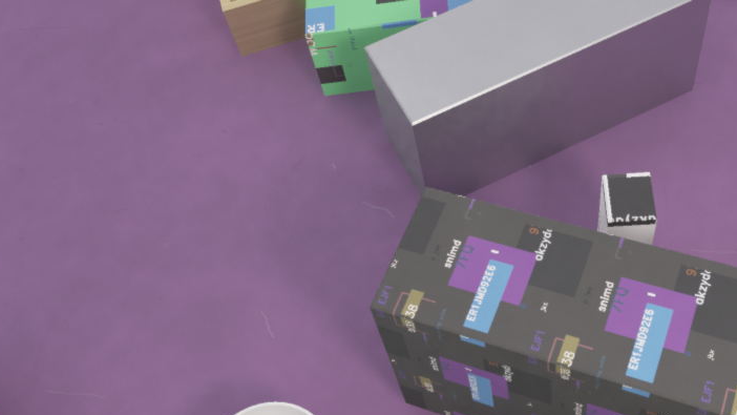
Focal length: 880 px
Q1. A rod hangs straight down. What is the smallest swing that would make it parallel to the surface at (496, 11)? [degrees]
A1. approximately 90 deg

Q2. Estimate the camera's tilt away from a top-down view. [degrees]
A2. approximately 36 deg

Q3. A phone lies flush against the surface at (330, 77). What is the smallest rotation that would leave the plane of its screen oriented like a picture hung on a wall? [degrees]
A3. approximately 0 deg

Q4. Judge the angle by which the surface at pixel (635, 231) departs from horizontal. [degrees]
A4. approximately 90 deg

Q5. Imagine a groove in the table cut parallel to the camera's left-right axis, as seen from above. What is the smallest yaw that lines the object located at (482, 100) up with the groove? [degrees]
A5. approximately 23 deg

